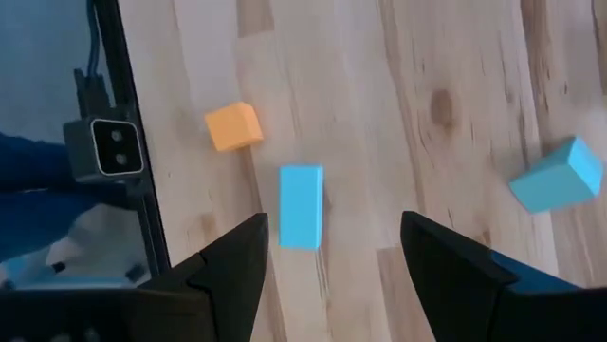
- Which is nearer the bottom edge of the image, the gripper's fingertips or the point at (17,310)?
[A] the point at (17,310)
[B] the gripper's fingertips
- A
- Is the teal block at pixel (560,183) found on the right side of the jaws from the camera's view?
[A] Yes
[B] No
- A
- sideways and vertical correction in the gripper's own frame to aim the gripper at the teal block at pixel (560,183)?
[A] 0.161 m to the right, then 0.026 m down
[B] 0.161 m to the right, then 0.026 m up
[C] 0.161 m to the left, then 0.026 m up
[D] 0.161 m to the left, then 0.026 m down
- A
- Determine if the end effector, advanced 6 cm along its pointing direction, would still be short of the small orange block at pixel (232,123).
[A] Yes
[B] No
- A
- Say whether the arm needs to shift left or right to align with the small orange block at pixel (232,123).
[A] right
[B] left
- B
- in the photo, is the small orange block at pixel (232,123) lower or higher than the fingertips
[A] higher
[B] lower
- A
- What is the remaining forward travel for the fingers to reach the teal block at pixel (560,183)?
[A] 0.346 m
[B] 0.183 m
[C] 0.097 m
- C
